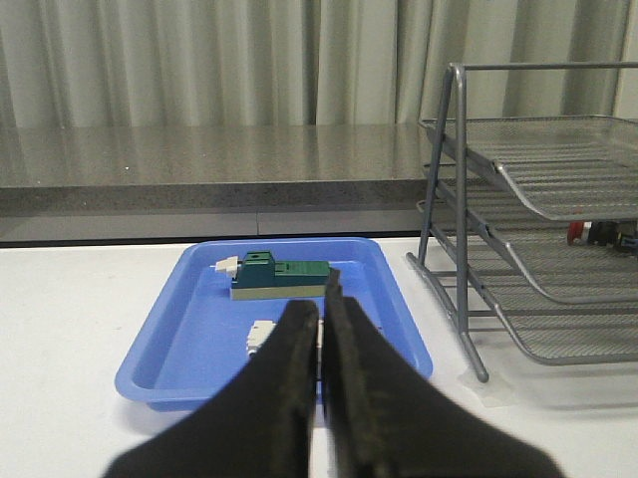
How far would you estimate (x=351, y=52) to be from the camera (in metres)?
1.256

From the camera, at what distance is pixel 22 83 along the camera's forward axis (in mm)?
1261

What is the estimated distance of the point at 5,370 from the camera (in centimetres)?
46.7

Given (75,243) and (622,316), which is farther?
(75,243)

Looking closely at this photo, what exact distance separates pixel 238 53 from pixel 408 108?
17.90 inches

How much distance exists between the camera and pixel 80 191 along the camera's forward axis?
0.731 metres

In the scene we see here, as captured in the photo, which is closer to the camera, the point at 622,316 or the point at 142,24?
the point at 622,316

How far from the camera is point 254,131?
1190mm

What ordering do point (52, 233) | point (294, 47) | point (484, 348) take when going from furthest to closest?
point (294, 47) > point (52, 233) > point (484, 348)

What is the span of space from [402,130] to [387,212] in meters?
0.472

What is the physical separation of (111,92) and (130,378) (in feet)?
3.560

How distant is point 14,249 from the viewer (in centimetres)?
75.2

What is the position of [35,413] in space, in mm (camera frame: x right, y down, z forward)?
(-238, 165, 412)

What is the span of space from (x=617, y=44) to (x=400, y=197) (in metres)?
0.880

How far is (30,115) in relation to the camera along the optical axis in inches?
50.74

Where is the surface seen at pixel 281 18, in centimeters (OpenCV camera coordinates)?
(-9.4, -49.0, 121.2)

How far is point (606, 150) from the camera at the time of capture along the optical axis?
61.2 cm

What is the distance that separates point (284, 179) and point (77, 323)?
34.3cm

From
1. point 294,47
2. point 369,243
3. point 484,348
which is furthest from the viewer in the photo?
point 294,47

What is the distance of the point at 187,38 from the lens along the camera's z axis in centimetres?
119.7

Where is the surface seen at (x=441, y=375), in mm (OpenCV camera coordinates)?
(111, 146, 449)

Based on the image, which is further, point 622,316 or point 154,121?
point 154,121

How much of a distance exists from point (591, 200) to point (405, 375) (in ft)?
1.339
